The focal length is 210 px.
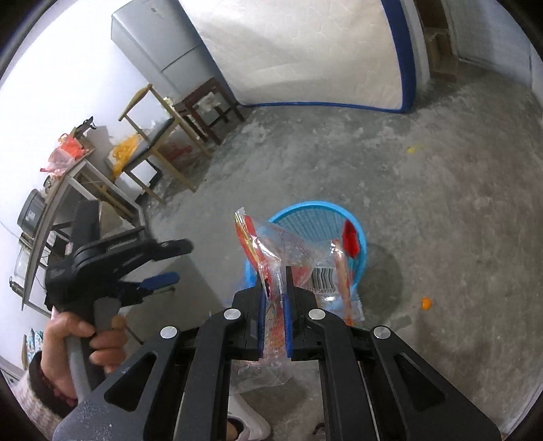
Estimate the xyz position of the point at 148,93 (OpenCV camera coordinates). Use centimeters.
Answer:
(-135.1, -135.9, 154.9)

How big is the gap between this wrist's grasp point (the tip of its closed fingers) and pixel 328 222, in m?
0.32

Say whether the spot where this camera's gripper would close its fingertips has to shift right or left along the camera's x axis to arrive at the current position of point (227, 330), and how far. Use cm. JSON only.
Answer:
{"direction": "left", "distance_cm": 2.1}

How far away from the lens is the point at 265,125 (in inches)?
47.28

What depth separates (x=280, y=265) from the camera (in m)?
0.13

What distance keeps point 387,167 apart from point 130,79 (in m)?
2.39

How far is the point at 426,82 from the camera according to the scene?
780 millimetres

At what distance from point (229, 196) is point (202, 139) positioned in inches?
32.09

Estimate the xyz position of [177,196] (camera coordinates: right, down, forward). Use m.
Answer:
(-0.652, -0.171, 1.239)

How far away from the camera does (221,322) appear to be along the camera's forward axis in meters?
0.07

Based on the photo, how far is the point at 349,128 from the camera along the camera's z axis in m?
0.84

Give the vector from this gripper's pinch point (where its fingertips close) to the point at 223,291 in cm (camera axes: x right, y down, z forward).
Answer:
(-18.6, 19.8, 54.1)

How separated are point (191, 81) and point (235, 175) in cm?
114.3

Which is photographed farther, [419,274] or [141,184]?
[141,184]

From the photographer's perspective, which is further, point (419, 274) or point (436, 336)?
point (419, 274)

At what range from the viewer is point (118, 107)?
1.44m

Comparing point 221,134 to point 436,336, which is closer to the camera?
point 436,336

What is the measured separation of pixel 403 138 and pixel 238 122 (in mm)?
1179

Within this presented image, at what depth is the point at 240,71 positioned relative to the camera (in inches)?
48.25

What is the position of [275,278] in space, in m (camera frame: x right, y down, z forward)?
(-0.001, 0.033, 0.121)

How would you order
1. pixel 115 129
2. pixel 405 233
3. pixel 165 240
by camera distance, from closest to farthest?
pixel 405 233, pixel 165 240, pixel 115 129

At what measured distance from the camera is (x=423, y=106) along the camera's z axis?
27.73 inches

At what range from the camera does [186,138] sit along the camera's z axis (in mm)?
1303

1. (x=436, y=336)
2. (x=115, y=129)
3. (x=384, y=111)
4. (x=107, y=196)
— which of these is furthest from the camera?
(x=115, y=129)

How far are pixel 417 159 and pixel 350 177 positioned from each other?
26.6 cm

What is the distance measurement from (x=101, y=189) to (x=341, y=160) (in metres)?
1.81

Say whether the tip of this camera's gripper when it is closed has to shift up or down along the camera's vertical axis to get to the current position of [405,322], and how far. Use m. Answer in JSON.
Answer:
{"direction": "down", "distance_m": 0.197}
